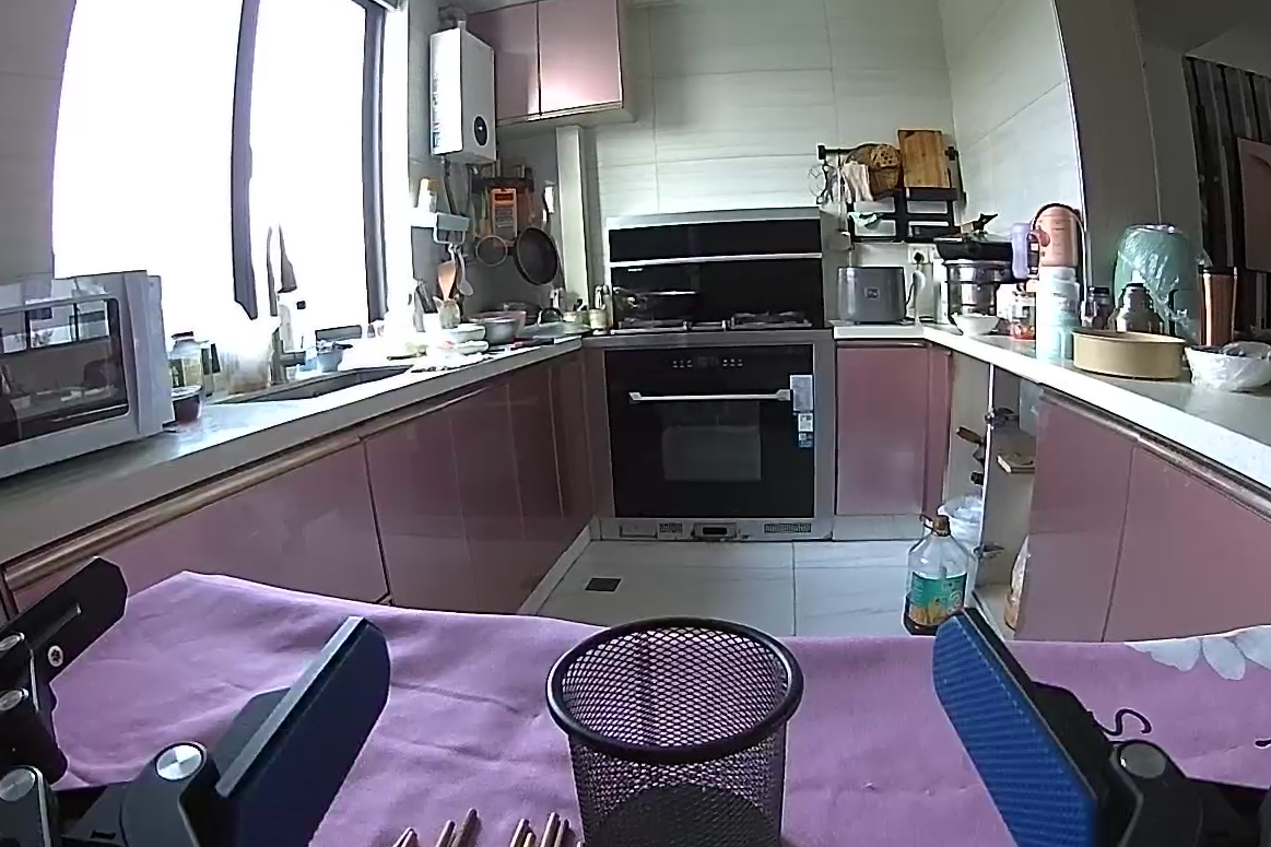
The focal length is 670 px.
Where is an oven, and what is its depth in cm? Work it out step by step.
Pixel: (722, 426)
Opposite edges: (609, 434), (833, 434)
Size in pixels = 833 - 609 = 224 px
Actual size ≈ 80.9 cm
Distance = focal length · actual size / size in pixels = 670 · 80.9 / 224 = 242.0 cm
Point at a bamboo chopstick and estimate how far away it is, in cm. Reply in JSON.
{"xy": [522, 831], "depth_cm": 25.4}
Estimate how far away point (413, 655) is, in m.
0.395
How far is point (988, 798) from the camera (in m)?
0.245
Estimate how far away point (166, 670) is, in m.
0.355
